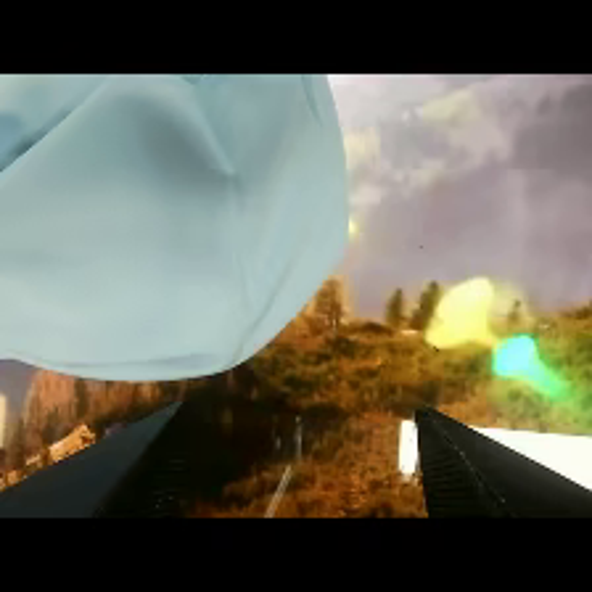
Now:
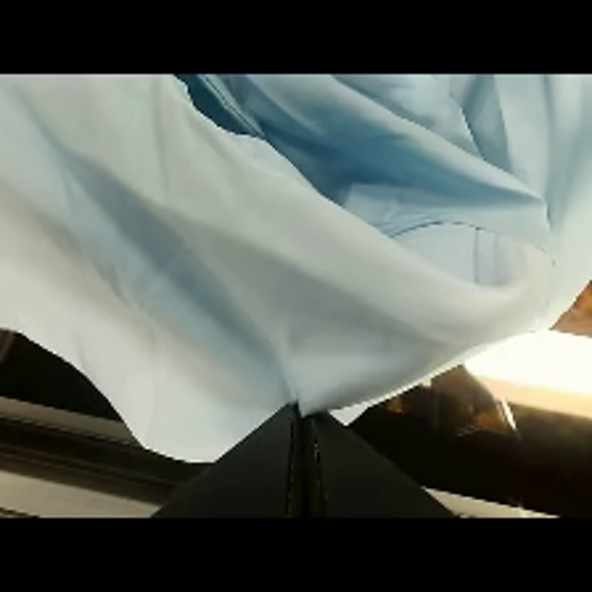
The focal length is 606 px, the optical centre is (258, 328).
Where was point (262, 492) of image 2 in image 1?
on the gripper
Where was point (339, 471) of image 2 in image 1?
on the gripper
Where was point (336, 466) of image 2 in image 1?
on the gripper
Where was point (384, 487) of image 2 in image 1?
on the gripper
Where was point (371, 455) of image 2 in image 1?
on the gripper
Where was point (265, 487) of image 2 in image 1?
on the gripper
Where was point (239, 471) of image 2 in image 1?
on the gripper
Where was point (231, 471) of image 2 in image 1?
on the gripper
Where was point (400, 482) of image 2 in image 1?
on the gripper
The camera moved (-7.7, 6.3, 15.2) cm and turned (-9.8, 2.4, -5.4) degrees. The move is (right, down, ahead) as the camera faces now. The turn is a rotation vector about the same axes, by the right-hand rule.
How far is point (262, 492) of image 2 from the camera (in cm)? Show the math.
In image 1: it moves with the camera, so can't triangulate
Depth by eye ≈ 11.0 cm
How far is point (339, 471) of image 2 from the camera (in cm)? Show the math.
In image 1: it moves with the camera, so can't triangulate
Depth by eye ≈ 11.9 cm
